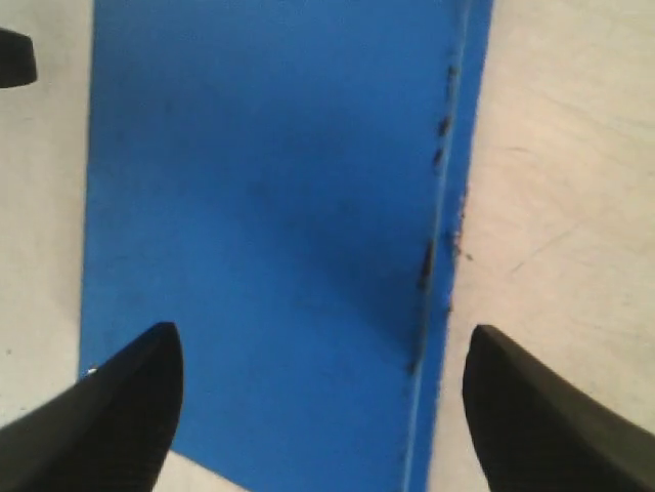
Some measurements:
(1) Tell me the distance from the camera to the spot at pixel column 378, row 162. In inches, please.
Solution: Depth: 6.2 inches.
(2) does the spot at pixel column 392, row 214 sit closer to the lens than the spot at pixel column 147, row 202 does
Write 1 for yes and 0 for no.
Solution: 1
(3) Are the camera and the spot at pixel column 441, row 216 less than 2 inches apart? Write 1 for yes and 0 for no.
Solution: 0
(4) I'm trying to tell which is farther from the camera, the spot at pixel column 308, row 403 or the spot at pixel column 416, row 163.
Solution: That would be the spot at pixel column 308, row 403.
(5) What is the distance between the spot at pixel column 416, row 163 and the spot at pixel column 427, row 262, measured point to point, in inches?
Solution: Somewhere around 1.2 inches.
